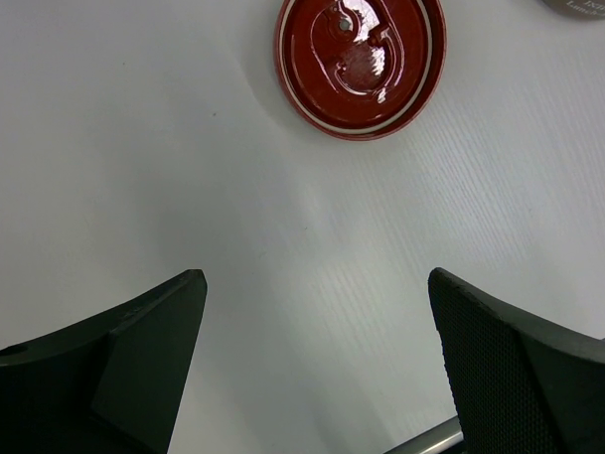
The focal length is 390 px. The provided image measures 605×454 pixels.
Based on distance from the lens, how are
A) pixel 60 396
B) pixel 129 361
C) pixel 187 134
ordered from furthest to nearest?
1. pixel 187 134
2. pixel 129 361
3. pixel 60 396

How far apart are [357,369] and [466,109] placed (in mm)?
217

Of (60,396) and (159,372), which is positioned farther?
(159,372)

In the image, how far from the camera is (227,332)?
0.972ft

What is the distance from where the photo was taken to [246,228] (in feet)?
0.947

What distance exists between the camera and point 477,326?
0.337 feet

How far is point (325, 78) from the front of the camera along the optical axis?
0.851 feet

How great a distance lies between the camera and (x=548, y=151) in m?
0.295

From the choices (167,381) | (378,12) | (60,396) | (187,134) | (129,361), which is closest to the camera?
(60,396)

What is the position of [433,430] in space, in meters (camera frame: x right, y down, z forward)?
(0.109, 0.169, 0.316)

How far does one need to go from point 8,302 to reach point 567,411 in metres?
0.341

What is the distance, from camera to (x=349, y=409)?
0.309 metres

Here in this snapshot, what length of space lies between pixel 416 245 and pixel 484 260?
5.7 centimetres

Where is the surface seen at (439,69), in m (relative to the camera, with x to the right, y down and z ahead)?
(0.093, -0.108, 0.261)

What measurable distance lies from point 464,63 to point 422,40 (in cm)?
4.6

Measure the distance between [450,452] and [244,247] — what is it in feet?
0.786

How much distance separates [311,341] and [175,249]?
0.124 metres

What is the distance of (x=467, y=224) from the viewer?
29.8cm

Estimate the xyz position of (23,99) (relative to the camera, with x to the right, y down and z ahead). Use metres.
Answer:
(-0.193, -0.088, 0.270)

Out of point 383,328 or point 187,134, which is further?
point 383,328

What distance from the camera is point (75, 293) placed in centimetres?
28.7

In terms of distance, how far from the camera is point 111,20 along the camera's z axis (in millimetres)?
268

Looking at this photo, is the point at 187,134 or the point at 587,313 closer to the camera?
the point at 187,134
